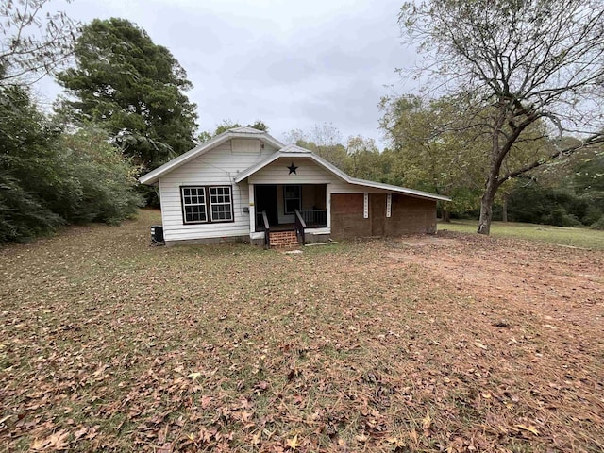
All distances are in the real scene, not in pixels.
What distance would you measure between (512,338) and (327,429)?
10.2ft

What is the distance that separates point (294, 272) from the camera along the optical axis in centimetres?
727

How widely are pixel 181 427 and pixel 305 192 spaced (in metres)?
12.2

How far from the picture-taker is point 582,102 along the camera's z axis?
34.5 feet

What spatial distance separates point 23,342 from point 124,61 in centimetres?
2848

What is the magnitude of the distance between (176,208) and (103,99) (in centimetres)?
2214

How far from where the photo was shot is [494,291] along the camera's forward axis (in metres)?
5.63

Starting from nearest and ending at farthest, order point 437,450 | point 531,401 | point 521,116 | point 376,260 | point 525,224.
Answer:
point 437,450
point 531,401
point 376,260
point 521,116
point 525,224

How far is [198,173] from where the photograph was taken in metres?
10.7

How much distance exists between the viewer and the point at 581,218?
2903 cm

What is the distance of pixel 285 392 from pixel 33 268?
8.39 metres

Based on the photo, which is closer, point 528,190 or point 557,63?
point 557,63

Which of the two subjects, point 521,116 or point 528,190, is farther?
point 528,190

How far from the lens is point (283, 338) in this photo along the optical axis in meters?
3.82

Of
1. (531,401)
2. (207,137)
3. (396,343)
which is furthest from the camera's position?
(207,137)

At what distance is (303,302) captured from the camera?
5117 mm

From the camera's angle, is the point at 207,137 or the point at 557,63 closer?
the point at 557,63

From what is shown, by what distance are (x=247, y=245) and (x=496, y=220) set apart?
32576 mm

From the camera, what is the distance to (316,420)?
242 cm

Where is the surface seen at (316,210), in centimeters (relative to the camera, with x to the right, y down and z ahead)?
(67, -71, 1205)

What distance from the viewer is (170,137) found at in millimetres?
26516

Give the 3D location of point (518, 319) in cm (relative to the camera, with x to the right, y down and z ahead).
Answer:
(356, 153, 432)

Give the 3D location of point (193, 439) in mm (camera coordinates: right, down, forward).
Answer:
(-921, 1815, 2242)
